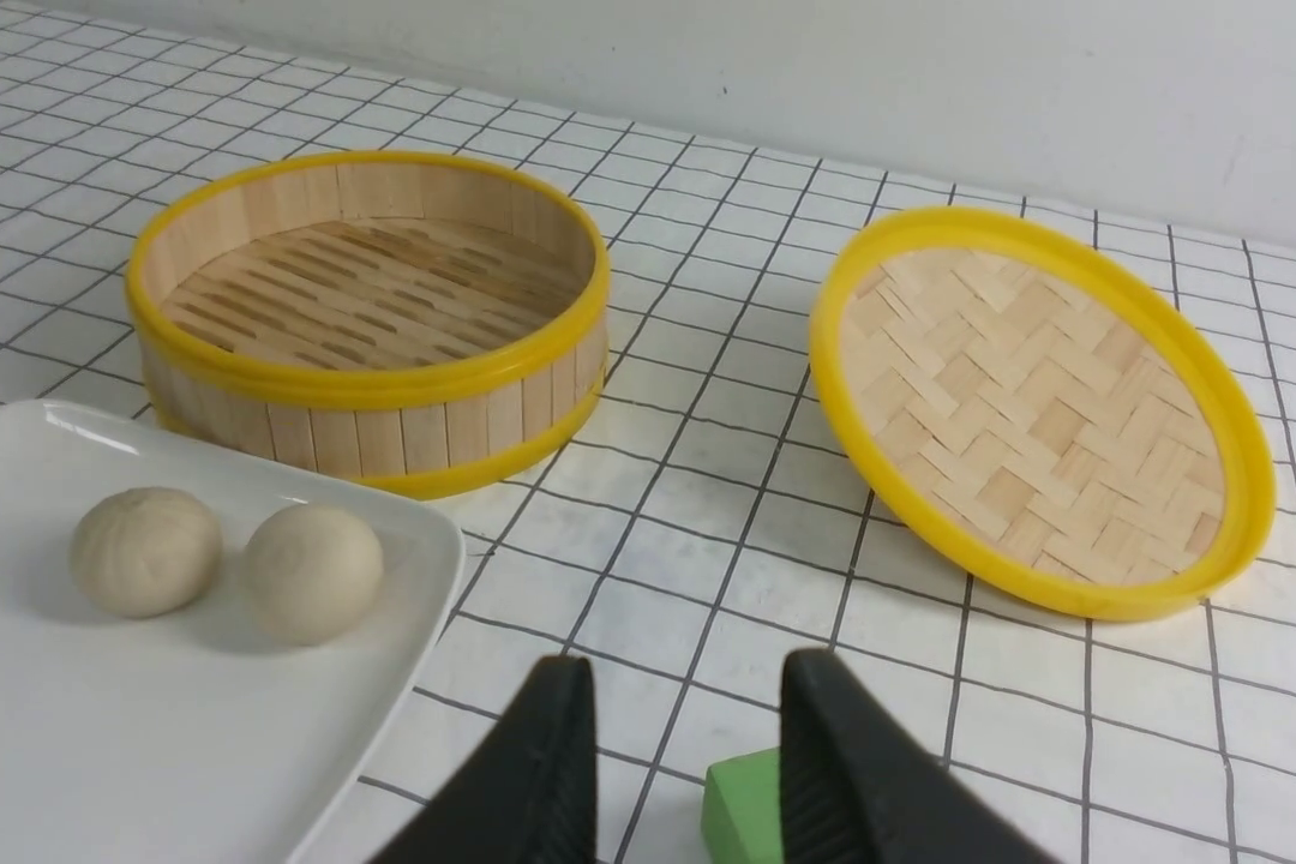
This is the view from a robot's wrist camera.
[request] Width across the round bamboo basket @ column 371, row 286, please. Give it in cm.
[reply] 20.4 centimetres
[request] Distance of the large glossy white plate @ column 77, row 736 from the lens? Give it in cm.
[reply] 36.9 centimetres
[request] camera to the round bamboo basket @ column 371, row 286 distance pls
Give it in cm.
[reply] 55.3 centimetres
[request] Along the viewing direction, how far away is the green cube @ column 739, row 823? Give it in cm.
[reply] 32.2 centimetres
